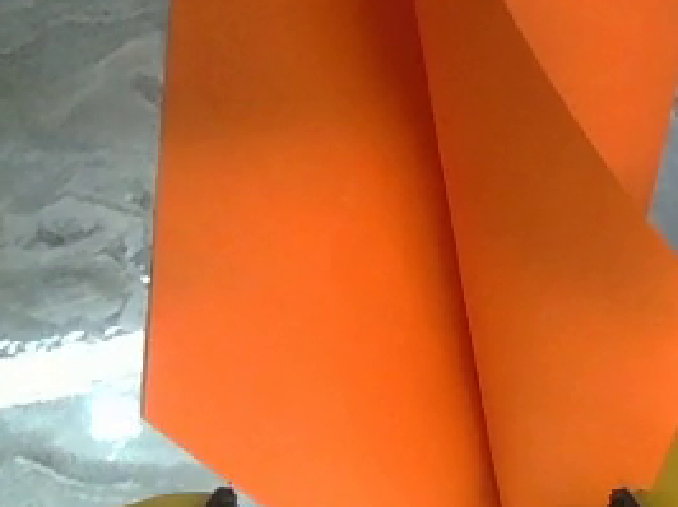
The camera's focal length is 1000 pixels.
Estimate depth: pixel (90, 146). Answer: Estimated at 4.3 in.
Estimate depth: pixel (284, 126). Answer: Estimated at 4.7 in.
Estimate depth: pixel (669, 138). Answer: Estimated at 6.9 in.
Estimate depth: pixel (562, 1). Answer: Estimated at 5.6 in.
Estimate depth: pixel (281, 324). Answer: Estimated at 5.2 in.
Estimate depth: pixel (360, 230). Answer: Estimated at 5.3 in.
